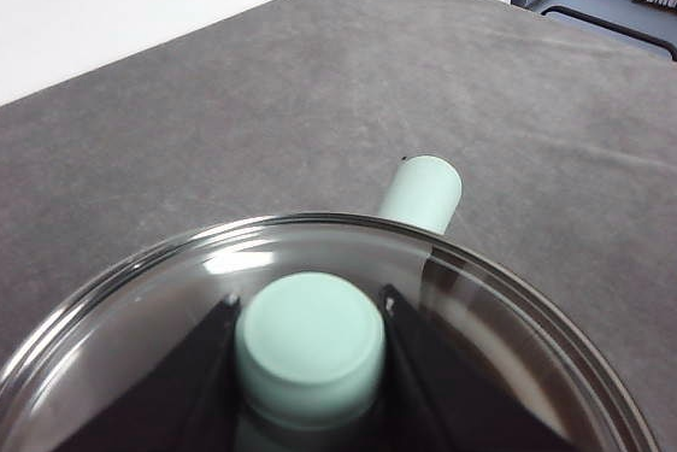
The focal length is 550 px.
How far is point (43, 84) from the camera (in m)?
0.51
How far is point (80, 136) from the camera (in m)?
0.45
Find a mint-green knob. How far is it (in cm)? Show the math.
Location: (310, 332)
Endpoints: (310, 273), (310, 429)
Apparent size = 429 - 273 = 156 px
Real size: about 2.9 cm
Depth = focal length * real size / apparent size = 550 * 2.9 / 156 = 10.2 cm
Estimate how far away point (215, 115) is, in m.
0.49
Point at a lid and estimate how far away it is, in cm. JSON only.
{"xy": [112, 332], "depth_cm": 15.3}
